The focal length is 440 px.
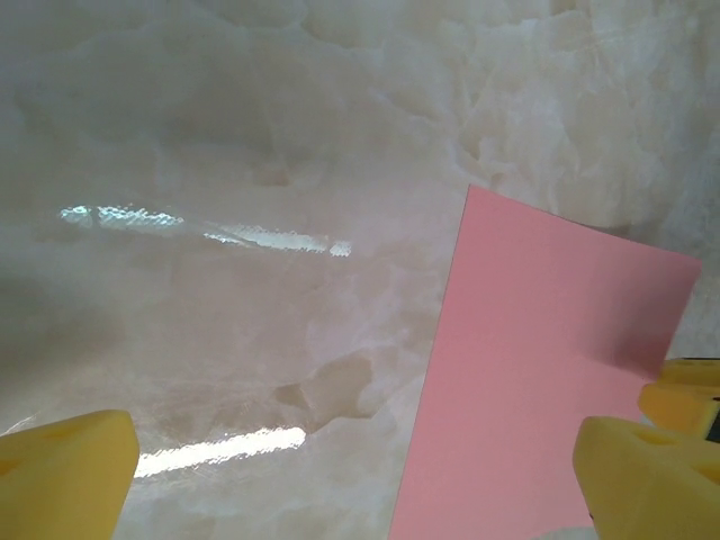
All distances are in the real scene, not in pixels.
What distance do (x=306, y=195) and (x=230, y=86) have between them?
3.7cm

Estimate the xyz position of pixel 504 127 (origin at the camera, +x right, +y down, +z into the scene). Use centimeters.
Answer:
(6.3, -6.1, 18.4)

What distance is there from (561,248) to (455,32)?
12.4 cm

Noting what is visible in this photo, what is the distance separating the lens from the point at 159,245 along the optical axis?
114mm

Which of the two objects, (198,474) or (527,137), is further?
(527,137)

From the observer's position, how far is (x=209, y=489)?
0.449 feet

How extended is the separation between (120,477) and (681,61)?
1.152ft

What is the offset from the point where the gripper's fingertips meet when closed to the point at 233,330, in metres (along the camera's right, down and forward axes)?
(-0.036, -0.018, 0.037)

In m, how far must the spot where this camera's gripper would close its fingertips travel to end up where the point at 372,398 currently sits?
0.078

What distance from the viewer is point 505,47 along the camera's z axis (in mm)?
175

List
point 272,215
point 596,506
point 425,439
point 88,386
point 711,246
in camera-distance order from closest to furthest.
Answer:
point 596,506
point 88,386
point 272,215
point 425,439
point 711,246

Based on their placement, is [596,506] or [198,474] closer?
[596,506]

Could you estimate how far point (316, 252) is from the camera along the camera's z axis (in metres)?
0.142

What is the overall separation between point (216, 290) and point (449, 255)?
0.095 metres

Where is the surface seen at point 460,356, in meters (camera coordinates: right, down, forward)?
(0.048, 0.037, 0.197)

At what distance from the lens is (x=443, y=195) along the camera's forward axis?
0.171m

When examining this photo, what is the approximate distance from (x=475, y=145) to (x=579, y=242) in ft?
0.334

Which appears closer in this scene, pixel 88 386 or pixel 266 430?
pixel 88 386

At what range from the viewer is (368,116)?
143 millimetres

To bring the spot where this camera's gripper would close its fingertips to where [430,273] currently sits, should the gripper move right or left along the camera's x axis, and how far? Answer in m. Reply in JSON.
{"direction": "right", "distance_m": 0.030}

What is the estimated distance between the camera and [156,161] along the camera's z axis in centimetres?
10.9

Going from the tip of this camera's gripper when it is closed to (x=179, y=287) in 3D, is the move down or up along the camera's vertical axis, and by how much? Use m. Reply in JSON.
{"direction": "up", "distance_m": 0.031}

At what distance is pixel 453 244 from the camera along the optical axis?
180 mm

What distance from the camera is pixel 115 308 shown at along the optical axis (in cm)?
11.0

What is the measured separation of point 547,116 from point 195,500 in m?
0.207

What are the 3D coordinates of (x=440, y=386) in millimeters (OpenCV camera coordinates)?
(38, 49, 193)

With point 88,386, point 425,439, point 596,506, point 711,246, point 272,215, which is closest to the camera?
point 596,506
